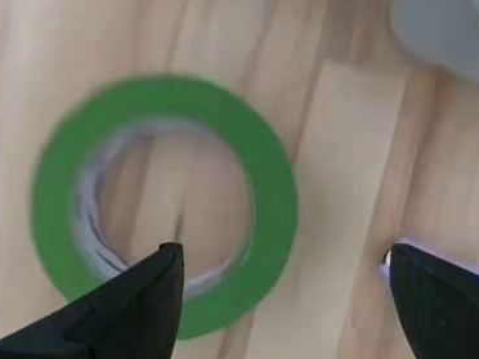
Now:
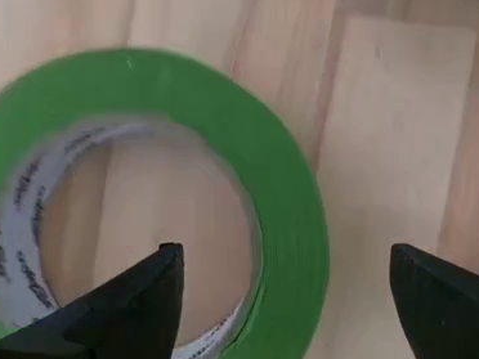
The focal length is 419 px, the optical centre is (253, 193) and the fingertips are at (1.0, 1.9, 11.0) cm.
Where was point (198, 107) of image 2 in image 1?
[222, 118]
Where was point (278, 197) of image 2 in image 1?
[270, 179]
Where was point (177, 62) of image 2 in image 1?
[205, 88]
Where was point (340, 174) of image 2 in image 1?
[310, 166]
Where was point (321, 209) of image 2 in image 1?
[296, 192]
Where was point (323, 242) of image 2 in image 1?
[295, 214]
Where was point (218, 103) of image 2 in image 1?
[235, 116]
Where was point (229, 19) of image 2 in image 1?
[243, 56]
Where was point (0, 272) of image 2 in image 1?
[78, 217]
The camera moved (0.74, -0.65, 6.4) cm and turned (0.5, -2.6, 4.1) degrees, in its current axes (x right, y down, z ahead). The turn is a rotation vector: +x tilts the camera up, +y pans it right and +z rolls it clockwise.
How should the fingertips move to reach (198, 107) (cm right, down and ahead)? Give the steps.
Same point in image 1: (222, 118)
Lens distortion: small
With the camera's turn undone = (222, 118) rotated by (-0.5, 2.6, -4.1) degrees = (236, 124)
Parallax in x = 236 - 198 = 38 px
Pixels from centre = 236 - 253 = -17 px
Depth = (focal length · move right - pixels from centre · move ahead) / parallax = (419 · 0.74 - (-17) · 6.4) / 38 = (310.06 - (-108.8)) / 38 = 418.86 / 38 = 11.0 cm
Right of the camera = (x - centre x) · depth / focal length = (198 - 253) · 11.0 / 419 = -1.4 cm
Down from the camera = (y - centre y) · depth / focal length = (107 - 193) · 11.0 / 419 = -2.3 cm
From the fingertips = (right, down, depth) - fingertips = (-1.4, -2.3, 11.0) - (1.0, 1.9, 11.0) = (-2.4, -4.2, 0.0) cm
Is that point where the fingertips would close? no
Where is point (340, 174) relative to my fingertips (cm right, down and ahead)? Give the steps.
Same point in image 1: (310, 166)
Lens distortion: small
With the camera's turn undone = (310, 166) rotated by (-0.5, 2.6, -4.1) degrees = (327, 165)
Parallax in x = 327 - 340 = -13 px
Pixels from centre = 327 - 253 = 74 px
Depth = (focal length · move right - pixels from centre · move ahead) / parallax = (419 · 0.74 - 74 · 6.4) / (-13) = (310.06 - 473.6) / (-13) = -163.54 / (-13) = 12.6 cm
Right of the camera = (x - centre x) · depth / focal length = (340 - 253) · 12.6 / 419 = 2.6 cm
Down from the camera = (y - centre y) · depth / focal length = (174 - 193) · 12.6 / 419 = -0.6 cm
From the fingertips = (right, down, depth) - fingertips = (2.6, -0.6, 12.6) - (1.0, 1.9, 11.0) = (1.6, -2.5, 1.6) cm
Is that point where the fingertips would close? no
